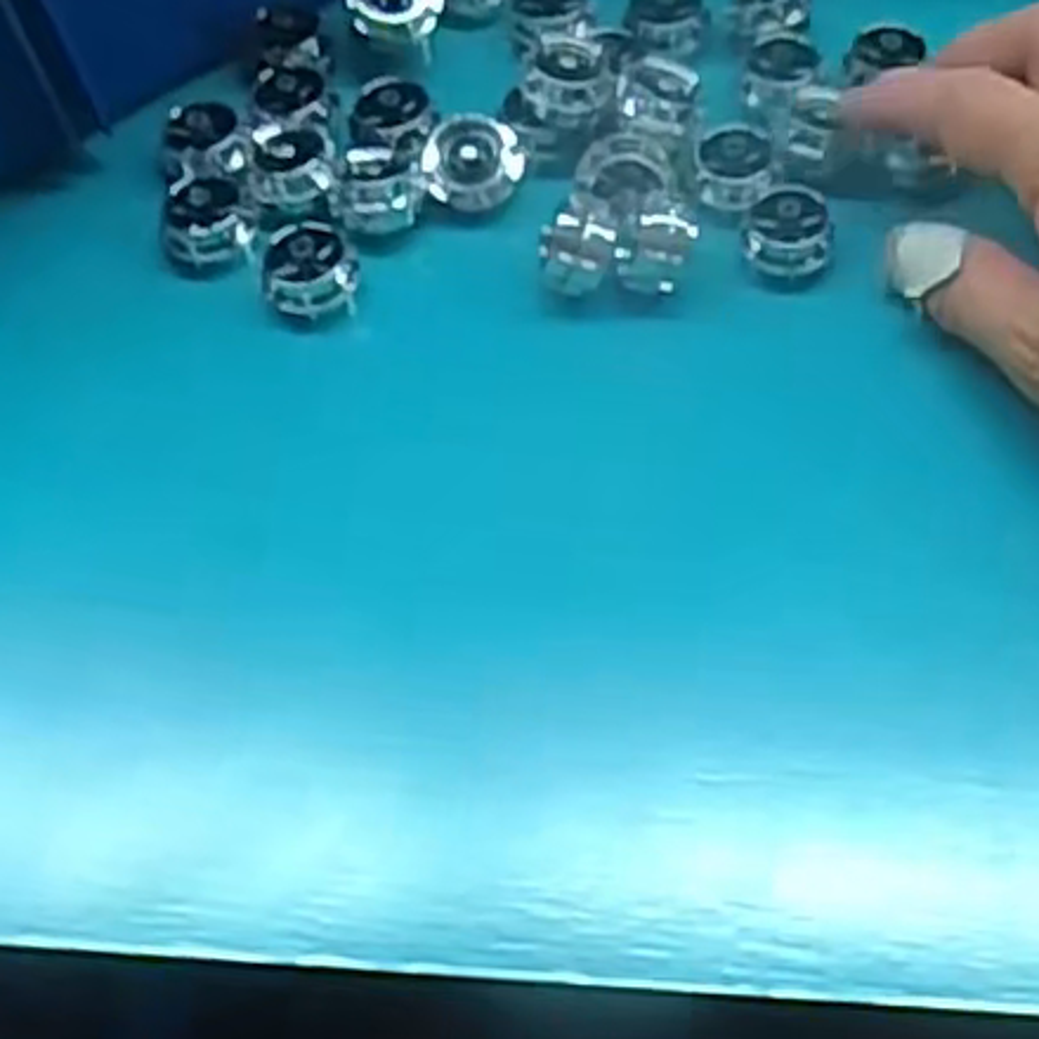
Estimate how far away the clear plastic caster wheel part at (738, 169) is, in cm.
38.5
